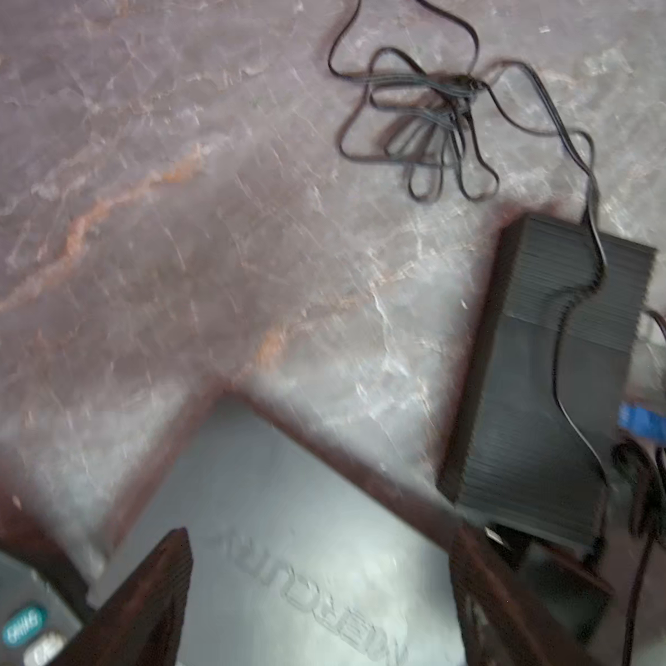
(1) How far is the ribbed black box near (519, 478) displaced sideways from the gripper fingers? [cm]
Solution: It comes to 9.7 centimetres to the right.
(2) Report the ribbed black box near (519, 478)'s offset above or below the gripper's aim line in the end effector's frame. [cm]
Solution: Go 5.2 centimetres down.
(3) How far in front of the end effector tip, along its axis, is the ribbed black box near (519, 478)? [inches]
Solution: Something like 2.7 inches.
